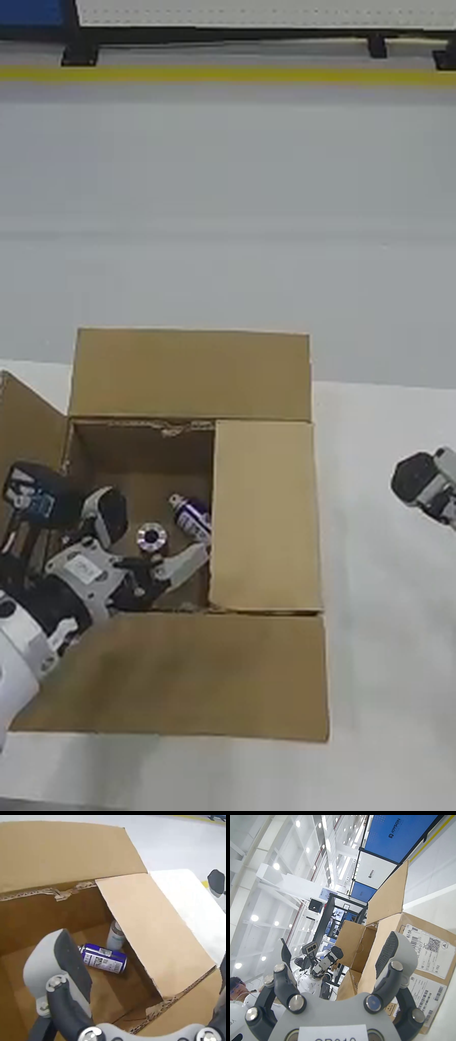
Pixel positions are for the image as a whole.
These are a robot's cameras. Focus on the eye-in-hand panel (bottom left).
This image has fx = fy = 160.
**What distance is the point at (101, 871) from the camera at?**
Approximately 29.8 centimetres

**Work out how far the pale bottle at pixel (116, 936) is from the camera's viewpoint.**
Approximately 32.1 centimetres

**what is distance of the point at (215, 879) to the camera**
Approximately 29.0 centimetres

**Tell me the distance from the viewpoint to the point at (2, 1005).**
Approximately 23.9 centimetres

